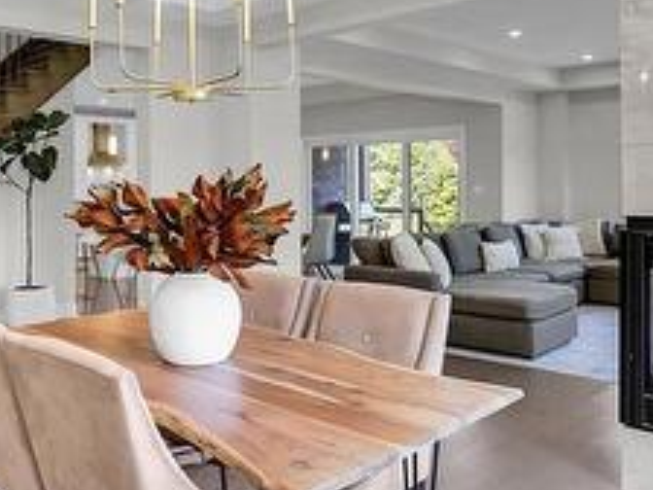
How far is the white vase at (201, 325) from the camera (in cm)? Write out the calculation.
Edges: (148, 319), (243, 319)
Actual size ≈ 27.5 cm
Size in the image = 243 - 148 = 95 px
Focal length ≈ 720 px
Distance = focal length × actual size / size in the image = 720 × 27.5 / 95 = 208.4 cm
